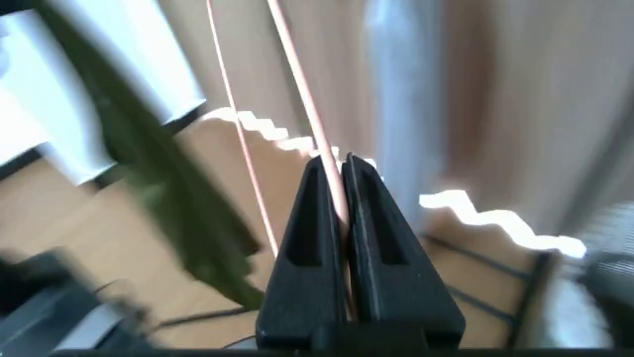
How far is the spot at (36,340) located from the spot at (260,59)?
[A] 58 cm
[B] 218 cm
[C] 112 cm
C
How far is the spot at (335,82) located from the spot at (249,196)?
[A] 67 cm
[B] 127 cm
A
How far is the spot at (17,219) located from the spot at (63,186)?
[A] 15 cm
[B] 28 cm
B
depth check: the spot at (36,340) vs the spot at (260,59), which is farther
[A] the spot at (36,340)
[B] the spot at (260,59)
B
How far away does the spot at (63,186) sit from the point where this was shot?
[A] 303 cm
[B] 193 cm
B
